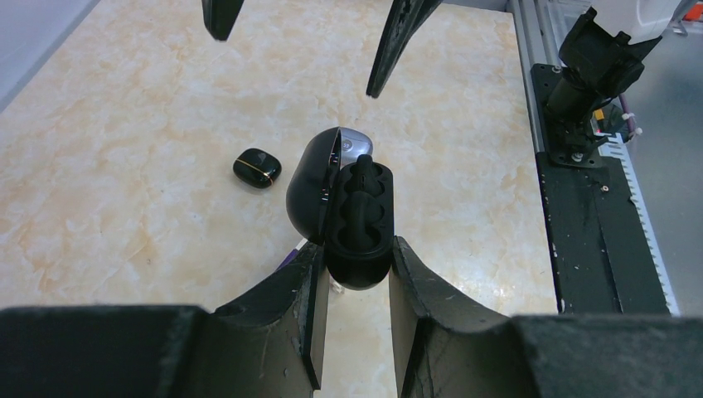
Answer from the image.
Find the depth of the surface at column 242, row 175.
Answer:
41.9 cm
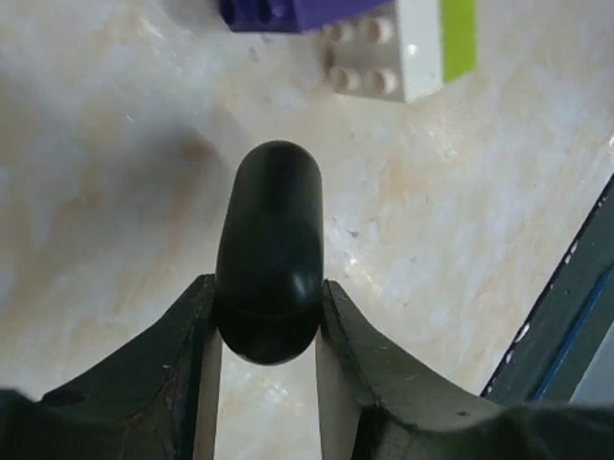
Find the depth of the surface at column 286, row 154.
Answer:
14.5 cm
